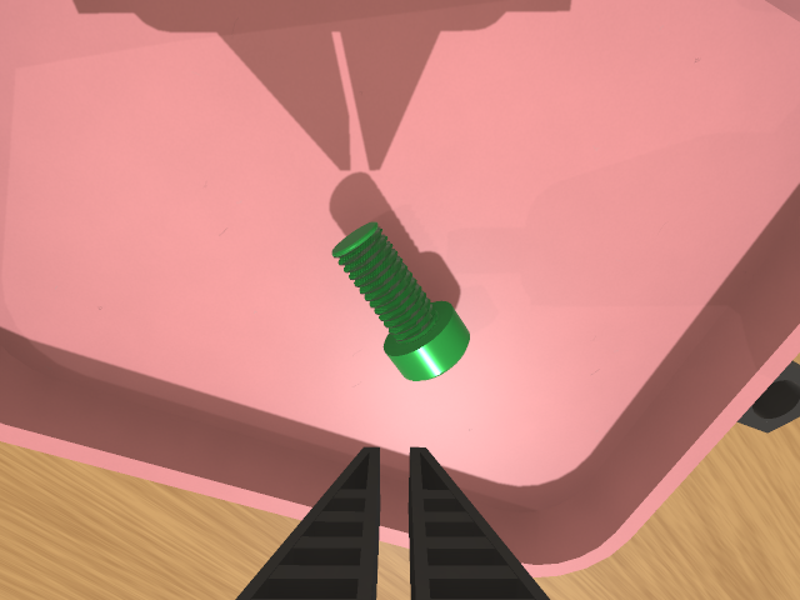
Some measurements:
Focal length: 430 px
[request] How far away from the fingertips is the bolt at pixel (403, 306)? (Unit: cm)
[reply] Roughly 5.3 centimetres.
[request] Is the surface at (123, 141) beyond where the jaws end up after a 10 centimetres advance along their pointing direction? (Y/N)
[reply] N
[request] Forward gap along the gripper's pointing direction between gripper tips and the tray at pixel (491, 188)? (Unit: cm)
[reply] It's 7.0 centimetres.
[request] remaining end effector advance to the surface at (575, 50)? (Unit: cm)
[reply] Roughly 7.0 centimetres.
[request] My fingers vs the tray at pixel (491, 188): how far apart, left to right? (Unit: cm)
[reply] Approximately 2.8 centimetres to the right.
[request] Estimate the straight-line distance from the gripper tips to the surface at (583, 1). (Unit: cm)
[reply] The surface at (583, 1) is 12.1 centimetres away.
